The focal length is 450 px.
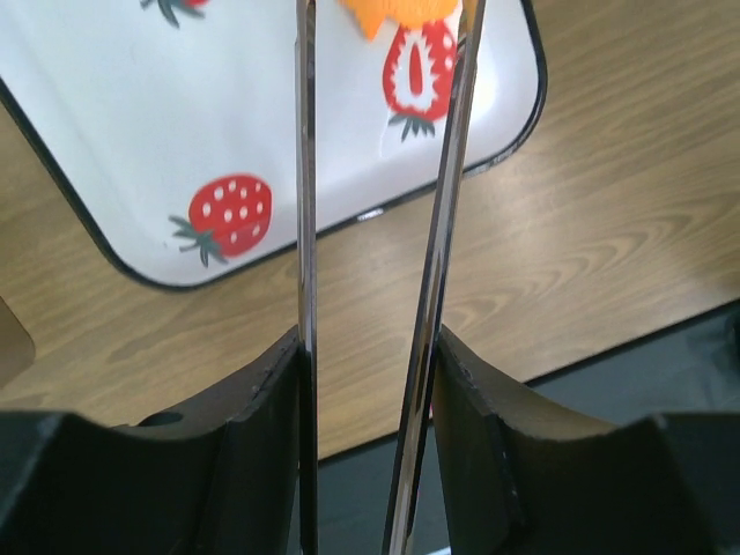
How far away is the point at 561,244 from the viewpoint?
290 millimetres

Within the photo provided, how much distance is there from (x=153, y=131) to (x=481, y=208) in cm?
19.5

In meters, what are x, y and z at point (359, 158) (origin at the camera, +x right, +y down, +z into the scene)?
(-0.009, -0.070, 0.260)

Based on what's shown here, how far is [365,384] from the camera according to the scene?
31.7 centimetres

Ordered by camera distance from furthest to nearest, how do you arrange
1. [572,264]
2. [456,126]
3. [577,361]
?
[577,361], [572,264], [456,126]

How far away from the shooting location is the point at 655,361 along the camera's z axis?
0.325m

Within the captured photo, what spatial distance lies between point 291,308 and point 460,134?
0.192 metres

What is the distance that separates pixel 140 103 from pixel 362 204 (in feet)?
0.432

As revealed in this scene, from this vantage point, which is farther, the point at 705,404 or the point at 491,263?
the point at 705,404

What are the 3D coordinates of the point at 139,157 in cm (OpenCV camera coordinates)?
(-13.2, -6.9, 25.1)

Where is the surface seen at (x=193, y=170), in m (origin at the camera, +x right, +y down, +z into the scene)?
(-0.103, -0.063, 0.256)

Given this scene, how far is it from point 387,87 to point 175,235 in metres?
0.150

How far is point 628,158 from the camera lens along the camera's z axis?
0.899 ft

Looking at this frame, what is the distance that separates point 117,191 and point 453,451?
0.241m

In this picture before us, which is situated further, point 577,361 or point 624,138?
point 577,361

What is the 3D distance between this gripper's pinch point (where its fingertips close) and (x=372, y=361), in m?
0.166

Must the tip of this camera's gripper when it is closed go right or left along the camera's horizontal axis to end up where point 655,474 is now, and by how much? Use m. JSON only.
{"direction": "right", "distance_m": 0.024}

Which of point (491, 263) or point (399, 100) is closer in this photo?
point (399, 100)

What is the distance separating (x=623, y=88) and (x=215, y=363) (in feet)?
1.002

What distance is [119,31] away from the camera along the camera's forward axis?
9.07 inches

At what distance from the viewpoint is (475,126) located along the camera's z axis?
255 millimetres

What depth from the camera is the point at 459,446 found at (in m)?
0.096

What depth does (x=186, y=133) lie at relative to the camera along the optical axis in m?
0.249

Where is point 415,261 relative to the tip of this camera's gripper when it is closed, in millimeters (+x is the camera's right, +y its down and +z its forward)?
(28, -30, 138)

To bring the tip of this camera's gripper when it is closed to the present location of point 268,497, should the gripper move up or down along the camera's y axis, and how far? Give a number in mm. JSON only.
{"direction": "down", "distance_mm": 27}

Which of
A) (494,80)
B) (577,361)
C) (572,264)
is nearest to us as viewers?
(494,80)

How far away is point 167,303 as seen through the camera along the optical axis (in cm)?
28.6
